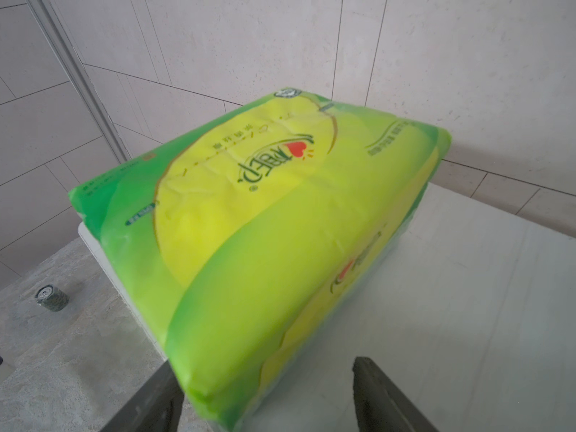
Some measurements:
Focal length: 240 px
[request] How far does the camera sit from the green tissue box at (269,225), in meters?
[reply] 0.077m
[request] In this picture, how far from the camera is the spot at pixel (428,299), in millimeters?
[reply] 127mm
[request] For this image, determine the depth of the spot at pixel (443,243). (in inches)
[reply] 5.9in
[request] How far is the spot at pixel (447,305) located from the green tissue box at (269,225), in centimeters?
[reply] 10.5cm
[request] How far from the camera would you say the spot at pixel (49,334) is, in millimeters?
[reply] 458mm
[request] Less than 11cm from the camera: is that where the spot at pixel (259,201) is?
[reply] yes
